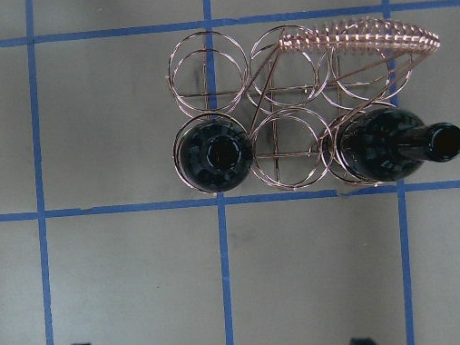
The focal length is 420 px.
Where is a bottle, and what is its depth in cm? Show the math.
Position in the image: (383, 145)
Edges: (390, 108), (409, 173)
Span in pixels = √((409 - 390)² + (173 - 108)²) = 68 px
True span ≈ 6.6 cm
Depth = focal length × true span / span in pixels = 420 × 6.6 / 68 = 40.8 cm
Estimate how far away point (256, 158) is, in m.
0.561
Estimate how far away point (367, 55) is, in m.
0.553
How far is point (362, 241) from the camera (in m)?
0.553
